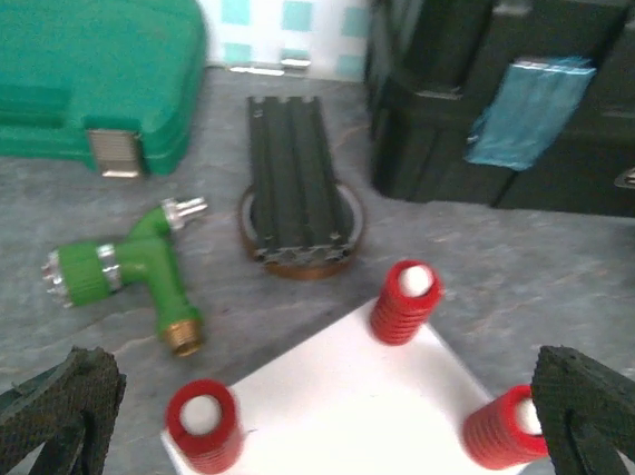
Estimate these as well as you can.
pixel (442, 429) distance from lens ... 23.4 centimetres
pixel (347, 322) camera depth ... 26.6 centimetres
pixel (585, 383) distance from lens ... 7.4 centimetres
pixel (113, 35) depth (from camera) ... 36.5 centimetres
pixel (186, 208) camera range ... 30.9 centimetres
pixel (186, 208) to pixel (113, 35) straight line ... 17.8 centimetres
